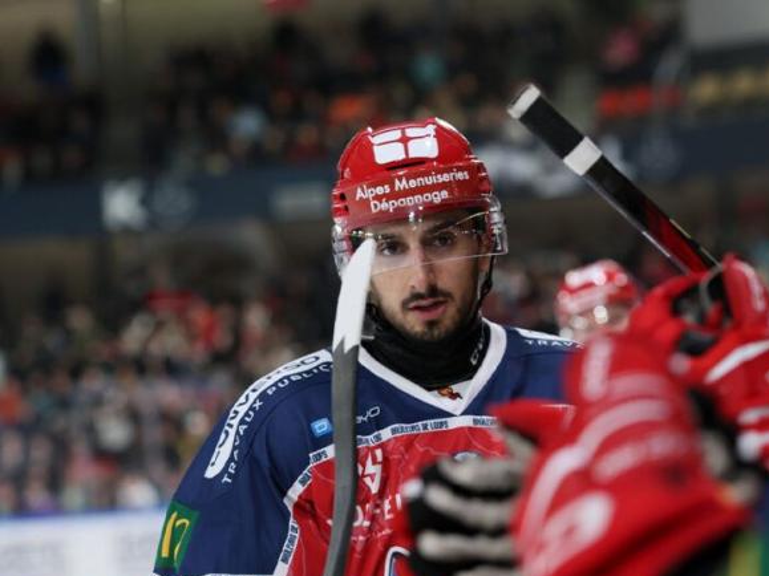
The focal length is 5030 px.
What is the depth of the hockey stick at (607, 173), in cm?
545.2
